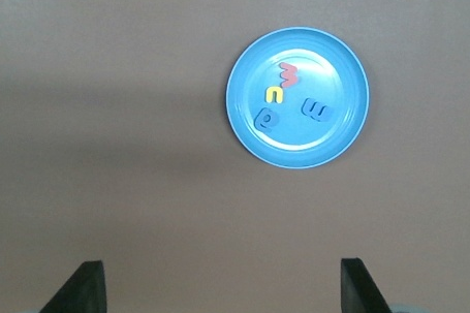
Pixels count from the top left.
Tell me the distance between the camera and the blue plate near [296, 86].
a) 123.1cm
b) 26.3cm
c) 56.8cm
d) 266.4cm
c
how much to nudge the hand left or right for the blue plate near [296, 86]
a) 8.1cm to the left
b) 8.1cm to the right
b
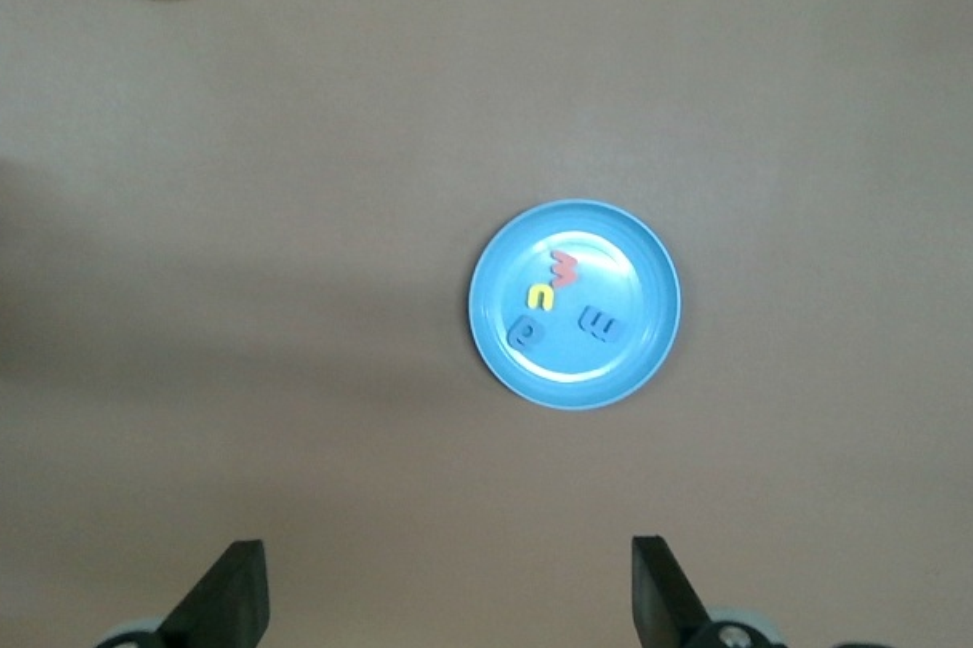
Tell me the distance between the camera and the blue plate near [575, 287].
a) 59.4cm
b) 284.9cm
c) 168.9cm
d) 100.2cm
a
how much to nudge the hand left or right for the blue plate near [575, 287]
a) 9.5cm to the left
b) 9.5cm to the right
b
